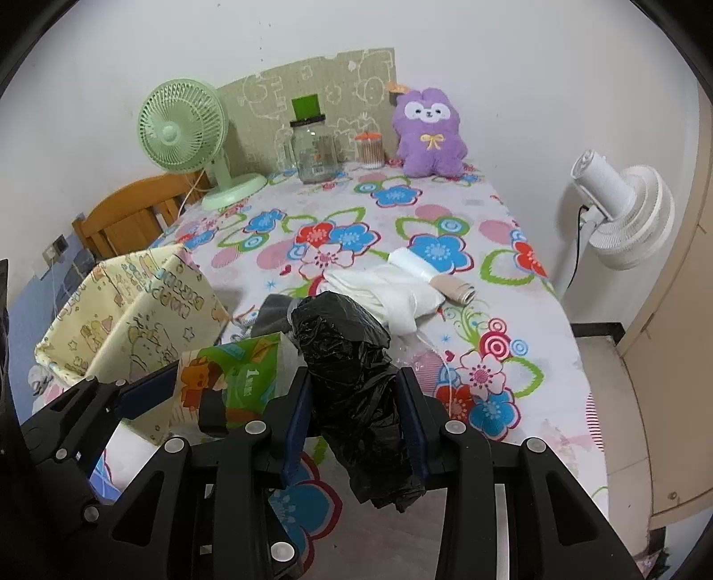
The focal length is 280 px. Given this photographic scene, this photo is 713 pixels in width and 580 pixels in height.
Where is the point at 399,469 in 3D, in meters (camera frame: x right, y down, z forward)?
(0.019, 0.068, 0.099)

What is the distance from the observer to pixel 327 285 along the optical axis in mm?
212

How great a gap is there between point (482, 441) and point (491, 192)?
1.501 ft

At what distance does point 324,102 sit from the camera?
506 mm

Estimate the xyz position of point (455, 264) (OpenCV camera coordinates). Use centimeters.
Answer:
(10.9, -4.4, 28.0)

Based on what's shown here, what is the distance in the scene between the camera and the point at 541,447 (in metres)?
0.060

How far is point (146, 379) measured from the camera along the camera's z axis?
0.380 feet

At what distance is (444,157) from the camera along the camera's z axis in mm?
435

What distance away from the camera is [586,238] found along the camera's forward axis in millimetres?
465

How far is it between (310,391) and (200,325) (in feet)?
0.557

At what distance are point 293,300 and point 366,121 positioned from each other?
0.529 metres

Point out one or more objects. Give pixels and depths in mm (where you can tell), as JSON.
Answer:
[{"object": "tissue pack", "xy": [235, 379], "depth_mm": 129}, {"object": "box", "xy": [133, 312], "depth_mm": 152}, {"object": "white fan", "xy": [624, 214]}]

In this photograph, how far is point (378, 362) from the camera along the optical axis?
11.5cm

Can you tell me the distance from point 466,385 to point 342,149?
23.81 inches

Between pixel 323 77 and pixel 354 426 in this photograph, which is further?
pixel 323 77

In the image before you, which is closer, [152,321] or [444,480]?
[444,480]

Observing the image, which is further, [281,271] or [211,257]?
[211,257]

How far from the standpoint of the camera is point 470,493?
49 mm
